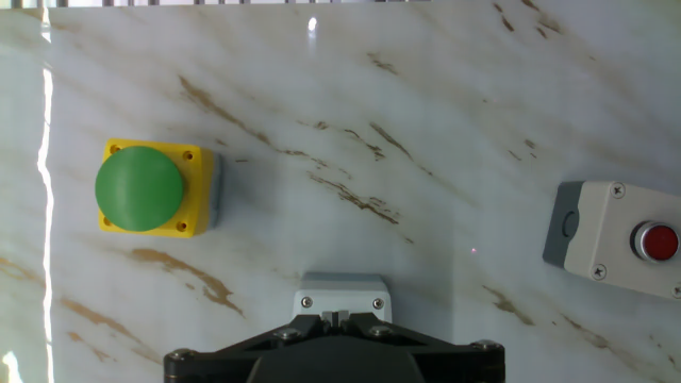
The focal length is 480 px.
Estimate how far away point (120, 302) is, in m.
0.421
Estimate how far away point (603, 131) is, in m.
0.429
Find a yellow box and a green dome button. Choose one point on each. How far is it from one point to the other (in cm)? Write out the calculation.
Yellow box: at (193, 159), depth ≈ 35.9 cm
Green dome button: at (138, 184), depth ≈ 33.4 cm
Gap across the image ≈ 3.5 cm
Depth gap = 35.9 - 33.4 = 2.5 cm
Straight-line distance = sqrt(gap across the image^2 + depth gap^2) = sqrt(3.5^2 + 2.5^2) = 4.3 cm
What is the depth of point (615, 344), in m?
0.429
